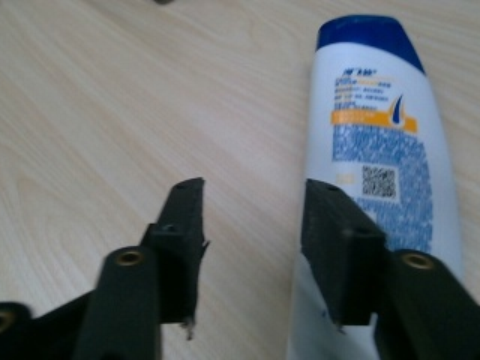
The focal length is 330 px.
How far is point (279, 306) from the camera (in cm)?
14.1
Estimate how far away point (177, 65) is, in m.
0.22
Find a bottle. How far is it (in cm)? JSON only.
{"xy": [377, 153], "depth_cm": 12.7}
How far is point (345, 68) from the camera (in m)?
0.15
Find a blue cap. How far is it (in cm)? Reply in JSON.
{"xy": [371, 30], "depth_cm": 15.7}
